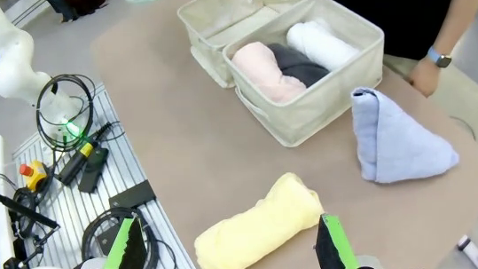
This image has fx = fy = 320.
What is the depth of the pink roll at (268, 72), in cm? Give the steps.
Actual size ≈ 6.6 cm
Opposite edges: (254, 86), (277, 64)
Size in pixels = √((277 - 254)² + (86 - 64)²) = 32 px
Distance = focal length · actual size / size in pixels = 320 · 6.6 / 32 = 66.0 cm
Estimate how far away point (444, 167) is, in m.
0.504
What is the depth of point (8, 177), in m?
0.997
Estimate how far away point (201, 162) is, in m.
0.684
